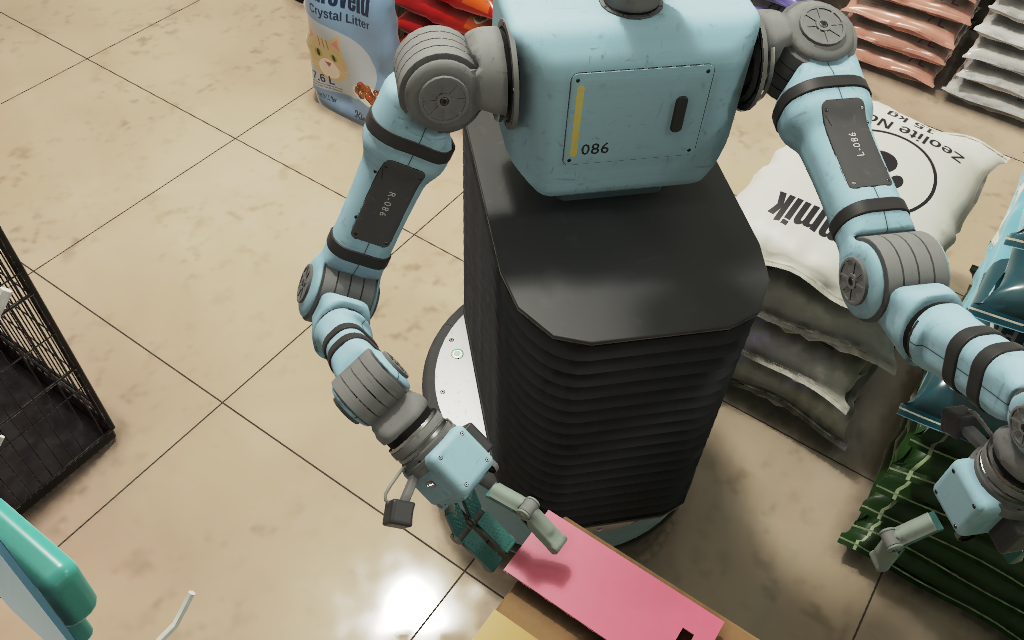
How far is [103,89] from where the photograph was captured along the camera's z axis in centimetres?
234.2

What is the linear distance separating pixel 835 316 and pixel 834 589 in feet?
1.561

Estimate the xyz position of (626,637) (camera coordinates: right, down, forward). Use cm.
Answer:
(10.7, 29.6, 79.4)

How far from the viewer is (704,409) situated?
1094mm

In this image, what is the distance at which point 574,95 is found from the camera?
0.902 metres

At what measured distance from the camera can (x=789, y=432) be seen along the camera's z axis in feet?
5.548

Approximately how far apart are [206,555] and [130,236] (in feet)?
2.820

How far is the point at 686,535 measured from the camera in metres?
1.538

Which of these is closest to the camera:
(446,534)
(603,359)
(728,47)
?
(728,47)

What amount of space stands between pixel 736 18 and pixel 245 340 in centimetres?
124.7

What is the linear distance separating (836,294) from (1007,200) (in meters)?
1.075

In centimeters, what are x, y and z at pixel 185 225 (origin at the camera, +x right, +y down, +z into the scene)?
(-77.1, -22.3, 200.7)

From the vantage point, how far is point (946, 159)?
1591mm

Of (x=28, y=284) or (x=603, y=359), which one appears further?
(x=28, y=284)

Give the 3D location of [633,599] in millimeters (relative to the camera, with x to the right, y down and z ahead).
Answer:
(117, 269, 818)

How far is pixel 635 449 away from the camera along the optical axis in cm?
113.8

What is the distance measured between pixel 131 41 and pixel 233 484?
157.7cm

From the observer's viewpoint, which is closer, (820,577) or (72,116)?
(820,577)

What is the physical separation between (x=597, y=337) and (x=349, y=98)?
1.559 meters

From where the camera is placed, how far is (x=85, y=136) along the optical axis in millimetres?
2207

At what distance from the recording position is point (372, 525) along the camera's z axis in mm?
1527

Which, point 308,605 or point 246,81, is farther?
point 246,81

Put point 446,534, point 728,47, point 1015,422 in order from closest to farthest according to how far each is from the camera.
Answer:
point 1015,422
point 728,47
point 446,534
